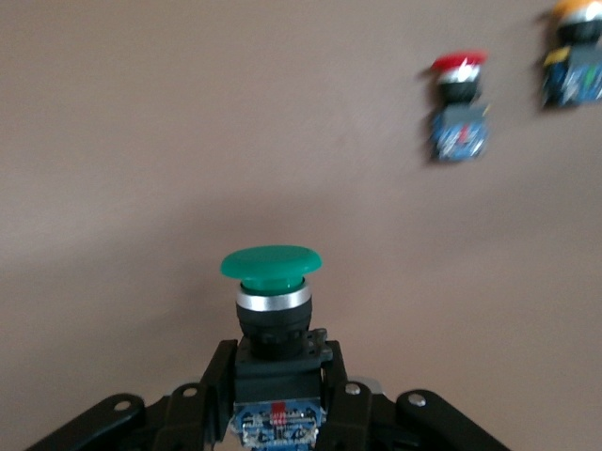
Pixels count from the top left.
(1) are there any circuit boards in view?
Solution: yes, there are
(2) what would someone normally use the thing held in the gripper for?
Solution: it's a push button, normally pressed to start or trigger something.
(3) The green button at <272, 280> nearer to the lens than the surface at <71, 209>?
Solution: Yes
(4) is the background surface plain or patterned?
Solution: plain, no pattern
